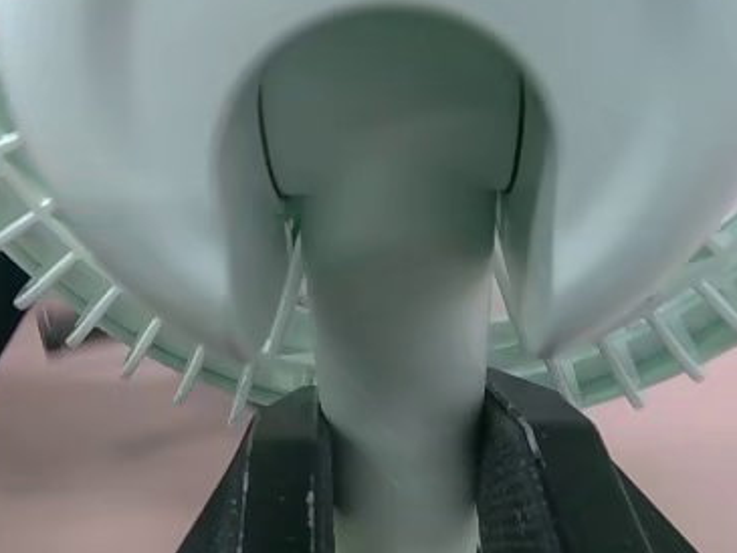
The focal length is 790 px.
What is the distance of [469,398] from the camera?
0.268 ft

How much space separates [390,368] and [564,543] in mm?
23

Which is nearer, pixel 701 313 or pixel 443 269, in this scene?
pixel 443 269

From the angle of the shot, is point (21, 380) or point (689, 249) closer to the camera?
point (689, 249)

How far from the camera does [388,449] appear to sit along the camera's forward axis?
0.269ft

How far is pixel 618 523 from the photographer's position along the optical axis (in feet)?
0.211

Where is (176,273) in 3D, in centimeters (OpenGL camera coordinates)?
(-1.5, 0.0, -6.0)

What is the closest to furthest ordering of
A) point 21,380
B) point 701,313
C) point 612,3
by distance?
1. point 612,3
2. point 701,313
3. point 21,380

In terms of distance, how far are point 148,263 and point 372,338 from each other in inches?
0.91

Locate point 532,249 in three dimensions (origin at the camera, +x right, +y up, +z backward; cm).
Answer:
(1.3, 0.2, -6.3)

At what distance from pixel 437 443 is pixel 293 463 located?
0.018m

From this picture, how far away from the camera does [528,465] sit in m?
0.071

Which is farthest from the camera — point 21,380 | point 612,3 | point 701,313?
point 21,380

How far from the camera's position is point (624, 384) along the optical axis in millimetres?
104

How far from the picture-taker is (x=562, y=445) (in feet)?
0.237

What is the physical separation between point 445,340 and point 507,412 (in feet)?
0.036

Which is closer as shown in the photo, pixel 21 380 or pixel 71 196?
pixel 71 196

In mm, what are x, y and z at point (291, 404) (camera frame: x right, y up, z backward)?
(-8, -14, -84)

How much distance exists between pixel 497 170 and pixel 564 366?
5.0cm

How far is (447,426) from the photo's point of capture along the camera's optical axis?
8.2 centimetres

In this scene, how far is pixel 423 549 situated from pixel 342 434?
20mm

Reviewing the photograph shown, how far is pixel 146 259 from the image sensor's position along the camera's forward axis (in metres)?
0.060

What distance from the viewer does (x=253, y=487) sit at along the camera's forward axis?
0.224 feet
